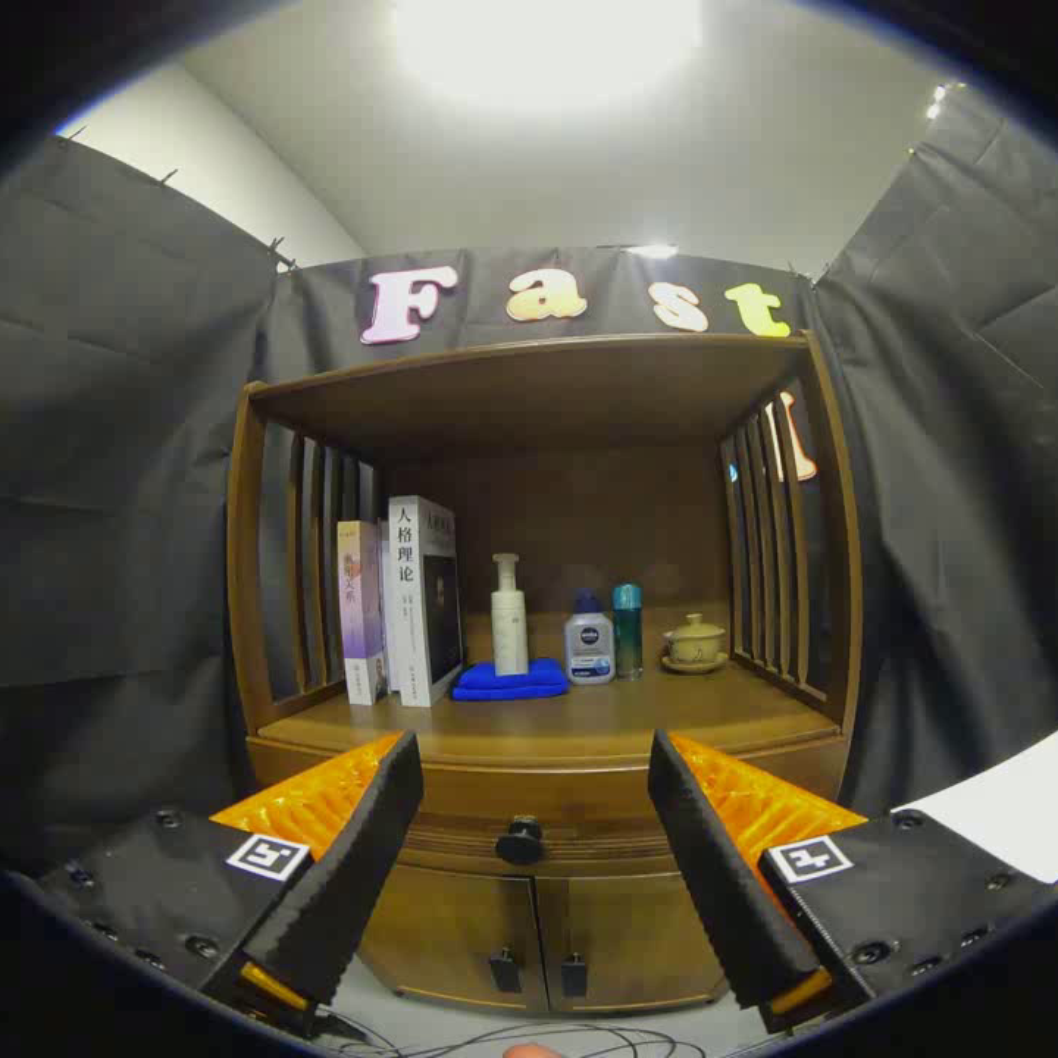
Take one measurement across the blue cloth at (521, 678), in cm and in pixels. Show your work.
Actual size ~ 12.7 cm
Endpoints: (456, 683), (565, 676)
Apparent size = sqrt((565 - 456)**2 + (683 - 676)**2) = 109 px
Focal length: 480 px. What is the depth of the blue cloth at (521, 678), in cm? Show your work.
Distance = focal length * actual size / apparent size = 480 * 12.7 / 109 = 55.9 cm
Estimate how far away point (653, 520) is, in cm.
69.8
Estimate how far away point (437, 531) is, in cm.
57.7
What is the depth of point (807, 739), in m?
0.338
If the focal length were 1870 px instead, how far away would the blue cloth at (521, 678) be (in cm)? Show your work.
Distance = focal length * actual size / apparent size = 1870 * 12.7 / 109 = 217.9 cm
